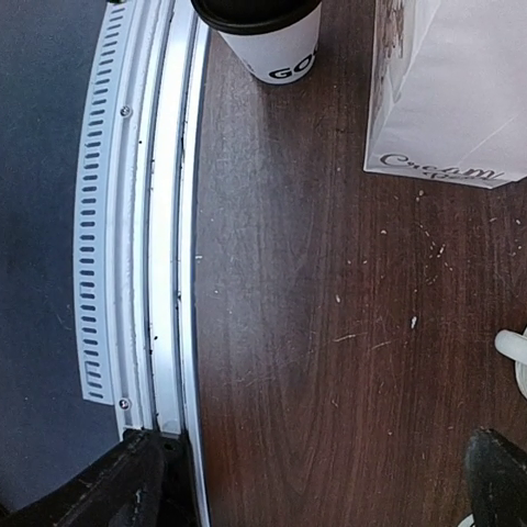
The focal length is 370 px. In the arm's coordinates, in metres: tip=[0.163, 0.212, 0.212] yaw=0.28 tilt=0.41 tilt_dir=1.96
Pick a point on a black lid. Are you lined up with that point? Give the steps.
Black lid: at (235, 17)
Going straight down, the gripper lands at: (325, 328)
Error right in the picture ≈ -0.044 m
Error up in the picture ≈ 0.194 m
Picture right, in the arm's axes = (cos(yaw), sin(yaw)) = (cos(0.28), sin(0.28)) = (0.961, 0.276)
Picture up, in the arm's axes = (-sin(yaw), cos(yaw)) = (-0.276, 0.961)
Move = error right × picture right + error up × picture up = -0.044 × (0.961, 0.276) + 0.194 × (-0.276, 0.961) = (-0.096, 0.174) m
New position = tip + move = (0.163, 0.212) + (-0.096, 0.174) = (0.067, 0.386) m
Distance to move = √((-0.096)² + 0.174²) = 0.199 m
Lined up (within 0.02 m)? 0.199 ≥ 0.02, so no
